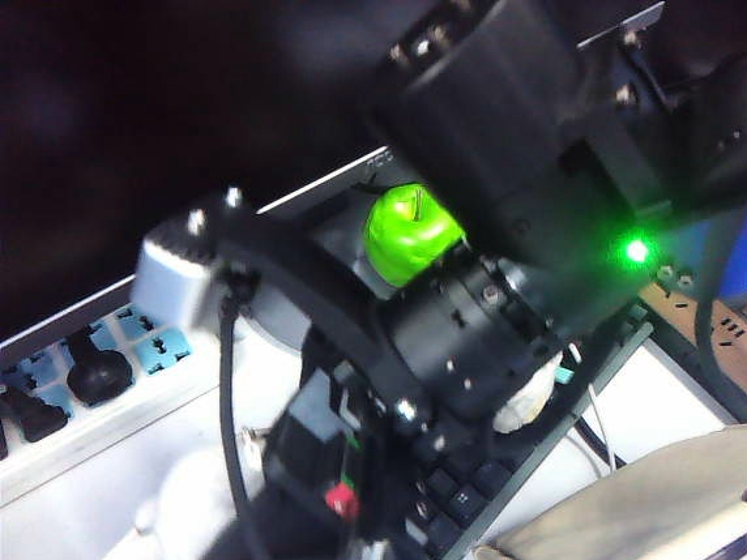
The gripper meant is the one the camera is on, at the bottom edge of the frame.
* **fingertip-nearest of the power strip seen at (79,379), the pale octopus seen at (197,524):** pale octopus
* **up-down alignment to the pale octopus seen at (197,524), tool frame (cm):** down: 9.7
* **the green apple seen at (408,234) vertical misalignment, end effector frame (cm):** down: 8.0
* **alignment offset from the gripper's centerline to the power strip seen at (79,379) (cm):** left: 22.3, down: 14.7
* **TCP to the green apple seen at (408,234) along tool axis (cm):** 34.5
